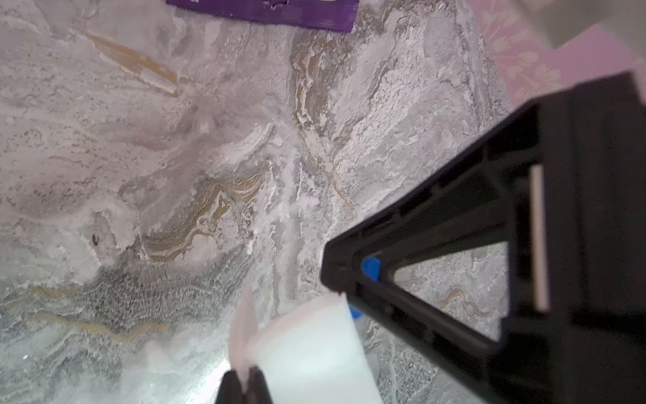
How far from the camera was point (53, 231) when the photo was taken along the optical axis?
144 millimetres

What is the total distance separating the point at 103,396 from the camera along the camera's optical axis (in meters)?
0.16

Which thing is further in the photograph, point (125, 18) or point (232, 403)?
point (125, 18)

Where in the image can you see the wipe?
(319,395)

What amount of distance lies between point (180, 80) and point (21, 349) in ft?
0.46

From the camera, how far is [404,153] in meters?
0.30

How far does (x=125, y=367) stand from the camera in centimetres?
16.3

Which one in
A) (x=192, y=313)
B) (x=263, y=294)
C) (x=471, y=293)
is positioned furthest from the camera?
(x=471, y=293)

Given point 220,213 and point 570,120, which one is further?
point 220,213

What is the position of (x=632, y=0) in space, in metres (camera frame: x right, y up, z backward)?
(0.078, 0.050, -0.113)

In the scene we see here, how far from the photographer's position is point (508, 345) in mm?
82

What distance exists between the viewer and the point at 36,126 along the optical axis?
0.14 m

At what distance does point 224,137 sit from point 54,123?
8.8 cm

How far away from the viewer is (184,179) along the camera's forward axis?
18.6cm

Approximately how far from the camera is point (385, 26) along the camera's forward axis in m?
0.30

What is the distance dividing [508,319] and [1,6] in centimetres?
21.1

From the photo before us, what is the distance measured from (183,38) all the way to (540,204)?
18.1 cm

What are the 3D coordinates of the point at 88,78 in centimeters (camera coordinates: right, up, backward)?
(-11.4, 5.6, -15.5)
